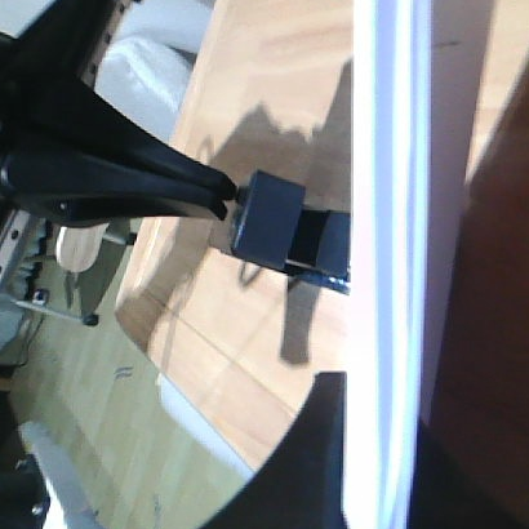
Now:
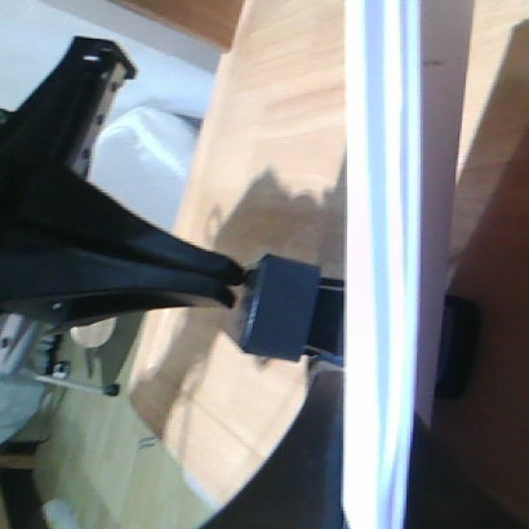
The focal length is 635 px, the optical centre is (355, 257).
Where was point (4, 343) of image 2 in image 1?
[14, 235]
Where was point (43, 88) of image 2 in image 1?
[60, 8]
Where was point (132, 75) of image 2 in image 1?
out of view
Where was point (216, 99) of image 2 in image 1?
[211, 34]
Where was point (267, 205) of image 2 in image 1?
[258, 138]
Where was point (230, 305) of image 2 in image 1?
[221, 217]
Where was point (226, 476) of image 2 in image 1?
[206, 384]
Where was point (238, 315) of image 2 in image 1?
[229, 227]
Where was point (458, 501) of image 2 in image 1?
on the gripper
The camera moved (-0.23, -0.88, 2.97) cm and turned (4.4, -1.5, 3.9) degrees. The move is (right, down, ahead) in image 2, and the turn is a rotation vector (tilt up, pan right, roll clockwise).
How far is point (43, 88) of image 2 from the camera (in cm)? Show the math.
In image 1: (60, 8)
Lens distortion: small
With the camera's turn undone = (60, 8) rotated by (-4.4, 1.5, -3.9) degrees = (73, 84)
Shift in x = 73 - 43 = 30 px
Pixels from centre = 73 - 355 = -282 px
Depth = (focal length * move right - pixels from centre * move ahead) / shift = (635 * (-0.23) - (-282) * 2.97) / 30 = (-146.05 - (-837.54)) / 30 = 691.49 / 30 = 23.0 cm
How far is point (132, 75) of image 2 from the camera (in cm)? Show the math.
In image 1: out of view, so can't triangulate
Depth ≈ 25.2 cm
